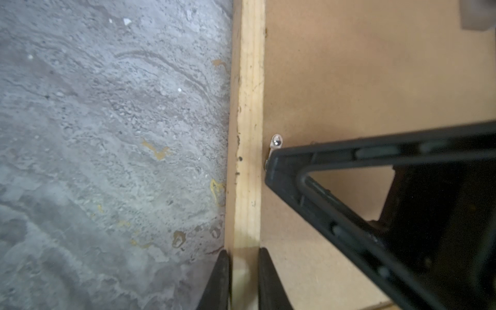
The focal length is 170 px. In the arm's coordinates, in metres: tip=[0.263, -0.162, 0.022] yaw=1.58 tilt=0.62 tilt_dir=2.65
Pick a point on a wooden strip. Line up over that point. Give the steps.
Wooden strip: at (245, 160)
Spot straight below the gripper: (241, 259)
Gap right in the picture ≈ -0.003 m
Gap up in the picture ≈ 0.050 m
Picture right, in the arm's axes = (cos(yaw), sin(yaw)) = (cos(1.58), sin(1.58)) = (-0.009, 1.000)
Picture up, in the arm's axes = (-sin(yaw), cos(yaw)) = (-1.000, -0.009)
Move = gap right × picture right + gap up × picture up = -0.003 × (-0.009, 1.000) + 0.050 × (-1.000, -0.009) = (-0.050, -0.003) m
Goal = tip + move = (0.263, -0.162) + (-0.050, -0.003) = (0.213, -0.165) m
Length of the move = √((-0.050)² + (-0.003)²) = 0.050 m
Lined up already (within 0.02 m)? 0.050 ≥ 0.02, so no
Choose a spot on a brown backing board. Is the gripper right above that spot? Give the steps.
Brown backing board: at (372, 68)
Spot straight below the gripper: (241, 259)
Gap right in the picture ≈ 0.105 m
Gap up in the picture ≈ 0.118 m
Picture right, in the arm's axes = (cos(yaw), sin(yaw)) = (cos(1.58), sin(1.58)) = (-0.009, 1.000)
Picture up, in the arm's axes = (-sin(yaw), cos(yaw)) = (-1.000, -0.009)
Move = gap right × picture right + gap up × picture up = 0.105 × (-0.009, 1.000) + 0.118 × (-1.000, -0.009) = (-0.119, 0.104) m
Goal = tip + move = (0.263, -0.162) + (-0.119, 0.104) = (0.144, -0.058) m
Length of the move = √((-0.119)² + 0.104²) = 0.158 m
Lined up (within 0.02 m)? 0.158 ≥ 0.02, so no
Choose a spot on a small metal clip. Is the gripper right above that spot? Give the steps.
Small metal clip: at (276, 141)
Spot straight below the gripper: (241, 259)
Gap right in the picture ≈ 0.024 m
Gap up in the picture ≈ 0.062 m
Picture right, in the arm's axes = (cos(yaw), sin(yaw)) = (cos(1.58), sin(1.58)) = (-0.009, 1.000)
Picture up, in the arm's axes = (-sin(yaw), cos(yaw)) = (-1.000, -0.009)
Move = gap right × picture right + gap up × picture up = 0.024 × (-0.009, 1.000) + 0.062 × (-1.000, -0.009) = (-0.062, 0.023) m
Goal = tip + move = (0.263, -0.162) + (-0.062, 0.023) = (0.201, -0.139) m
Length of the move = √((-0.062)² + 0.023²) = 0.066 m
Lined up (within 0.02 m)? 0.066 ≥ 0.02, so no
